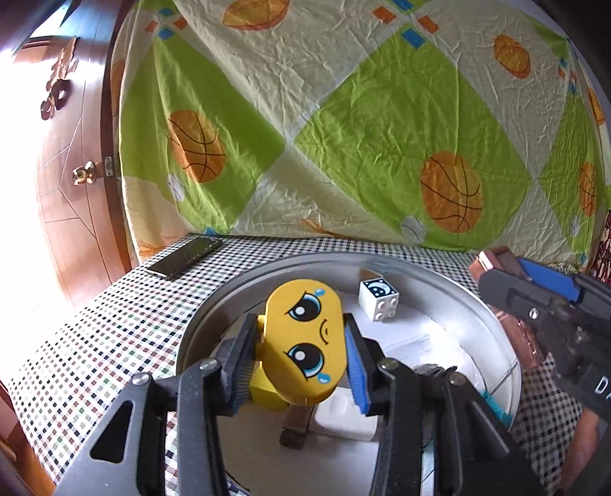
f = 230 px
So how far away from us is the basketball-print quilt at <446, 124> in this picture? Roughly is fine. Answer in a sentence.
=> Looking through the camera, the basketball-print quilt at <446, 124> is about 305 millimeters away.
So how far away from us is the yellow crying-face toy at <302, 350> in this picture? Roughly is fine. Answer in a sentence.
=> Looking through the camera, the yellow crying-face toy at <302, 350> is about 100 millimeters away.
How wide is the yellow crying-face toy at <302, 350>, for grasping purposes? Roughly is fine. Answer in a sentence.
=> The real width of the yellow crying-face toy at <302, 350> is roughly 39 millimeters.
